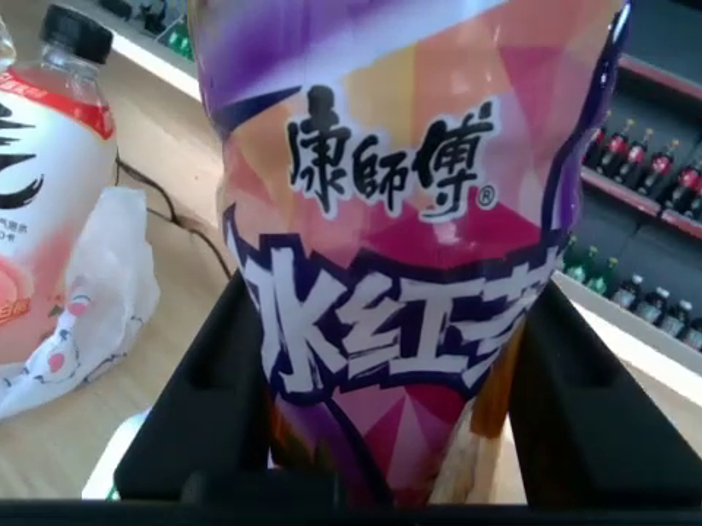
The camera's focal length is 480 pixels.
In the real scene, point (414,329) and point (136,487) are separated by 44 millimeters, point to point.
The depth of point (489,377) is 82 millimeters.
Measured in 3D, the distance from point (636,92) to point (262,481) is 2328 millimeters.
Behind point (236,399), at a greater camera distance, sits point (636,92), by 1862 millimeters.
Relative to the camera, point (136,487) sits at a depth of 65 millimeters.
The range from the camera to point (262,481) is 62 millimeters.
